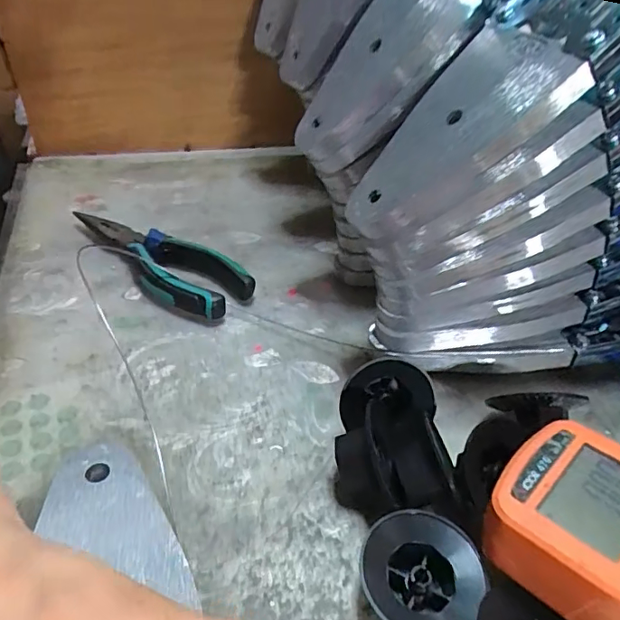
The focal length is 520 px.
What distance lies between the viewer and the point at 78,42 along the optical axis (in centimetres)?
40.3

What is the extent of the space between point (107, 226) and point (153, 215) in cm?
4.8

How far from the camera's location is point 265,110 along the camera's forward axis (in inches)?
19.27

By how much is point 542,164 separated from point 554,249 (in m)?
0.052

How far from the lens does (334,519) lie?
0.237 meters

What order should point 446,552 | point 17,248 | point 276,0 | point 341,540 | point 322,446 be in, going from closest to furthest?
point 446,552, point 341,540, point 322,446, point 17,248, point 276,0

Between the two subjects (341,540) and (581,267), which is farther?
(581,267)

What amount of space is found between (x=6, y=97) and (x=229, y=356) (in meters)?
1.881

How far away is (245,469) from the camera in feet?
0.830

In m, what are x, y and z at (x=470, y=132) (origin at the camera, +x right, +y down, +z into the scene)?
(0.074, -0.082, 0.238)

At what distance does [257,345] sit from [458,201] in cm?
14.7

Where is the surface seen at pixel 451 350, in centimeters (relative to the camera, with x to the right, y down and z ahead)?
(8.3, 2.4, 30.3)

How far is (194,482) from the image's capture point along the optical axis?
0.804 ft

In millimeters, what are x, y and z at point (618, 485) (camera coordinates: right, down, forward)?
(119, 68, 199)

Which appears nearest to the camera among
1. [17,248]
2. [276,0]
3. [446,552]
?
[446,552]

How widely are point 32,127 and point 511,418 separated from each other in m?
0.500

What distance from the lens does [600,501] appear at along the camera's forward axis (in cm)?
19.3

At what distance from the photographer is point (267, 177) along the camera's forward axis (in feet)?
1.626

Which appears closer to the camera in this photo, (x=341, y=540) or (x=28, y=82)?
(x=341, y=540)

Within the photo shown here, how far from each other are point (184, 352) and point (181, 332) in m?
0.020

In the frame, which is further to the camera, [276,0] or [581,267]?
[276,0]

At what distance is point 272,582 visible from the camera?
213 mm

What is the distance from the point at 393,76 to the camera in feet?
0.932
